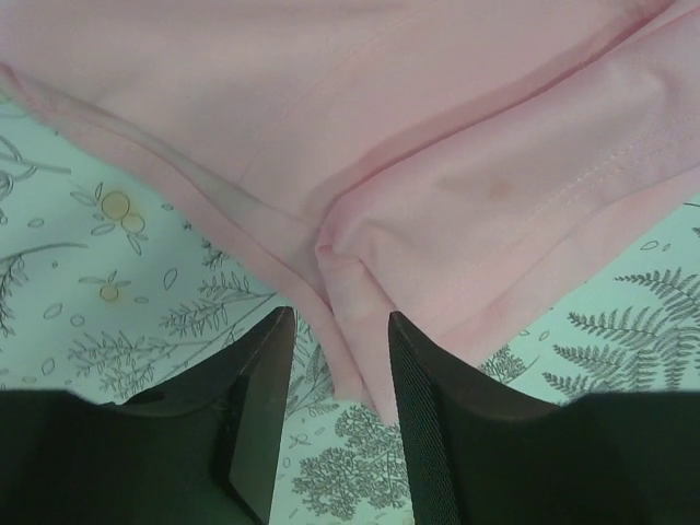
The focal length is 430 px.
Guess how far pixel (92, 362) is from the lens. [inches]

Close to 8 inches.

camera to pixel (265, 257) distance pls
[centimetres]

Close to 20 centimetres.

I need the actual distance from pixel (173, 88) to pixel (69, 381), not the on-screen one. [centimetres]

Best guess: 15 centimetres.

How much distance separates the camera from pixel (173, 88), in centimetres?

The camera is 17 centimetres from pixel (173, 88).

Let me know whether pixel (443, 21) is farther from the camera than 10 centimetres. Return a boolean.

True

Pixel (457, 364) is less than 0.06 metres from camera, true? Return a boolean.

False

